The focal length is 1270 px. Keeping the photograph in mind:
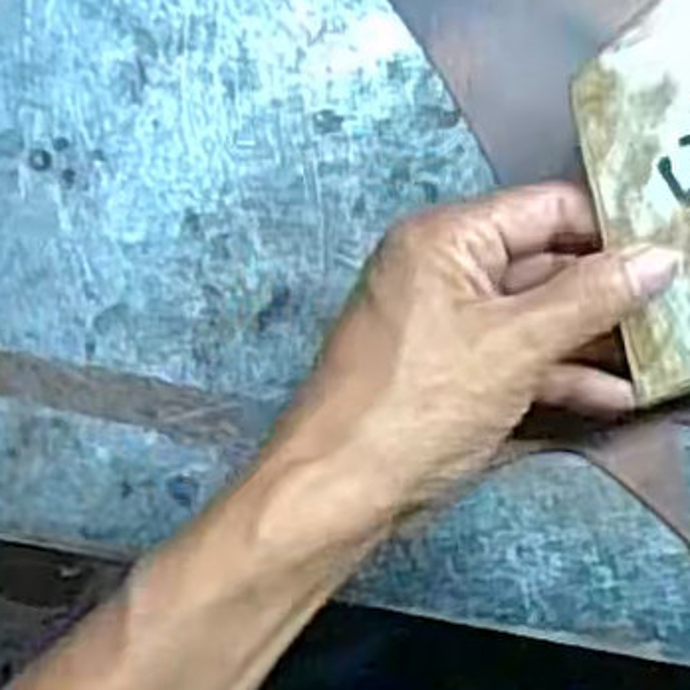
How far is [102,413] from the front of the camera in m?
0.44

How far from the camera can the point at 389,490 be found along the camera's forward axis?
338mm

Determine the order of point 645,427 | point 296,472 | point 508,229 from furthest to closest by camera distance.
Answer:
point 645,427 > point 508,229 > point 296,472

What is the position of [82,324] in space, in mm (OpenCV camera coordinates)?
(-88, -7, 440)

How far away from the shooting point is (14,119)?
0.44 metres

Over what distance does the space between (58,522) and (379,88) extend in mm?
184

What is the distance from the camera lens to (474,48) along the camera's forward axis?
0.44 metres

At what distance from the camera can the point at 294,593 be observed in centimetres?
33.7

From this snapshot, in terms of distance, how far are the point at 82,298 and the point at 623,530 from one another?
202mm

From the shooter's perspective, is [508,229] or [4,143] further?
[4,143]

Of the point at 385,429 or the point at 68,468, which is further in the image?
the point at 68,468

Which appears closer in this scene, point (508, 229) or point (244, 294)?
point (508, 229)

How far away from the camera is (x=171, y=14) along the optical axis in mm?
442

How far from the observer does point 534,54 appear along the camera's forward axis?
1.426ft

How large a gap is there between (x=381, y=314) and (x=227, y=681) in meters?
0.10

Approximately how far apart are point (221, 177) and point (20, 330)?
0.277 ft

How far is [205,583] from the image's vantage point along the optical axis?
0.32m

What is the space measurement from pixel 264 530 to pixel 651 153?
15.5 centimetres

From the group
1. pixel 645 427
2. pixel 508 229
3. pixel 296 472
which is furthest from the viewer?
pixel 645 427

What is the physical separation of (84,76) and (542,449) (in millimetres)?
202

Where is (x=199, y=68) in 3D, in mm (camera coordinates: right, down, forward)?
(-50, -96, 443)

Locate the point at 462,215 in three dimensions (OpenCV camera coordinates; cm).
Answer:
(3.4, -3.7, 36.1)

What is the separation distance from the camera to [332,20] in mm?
441
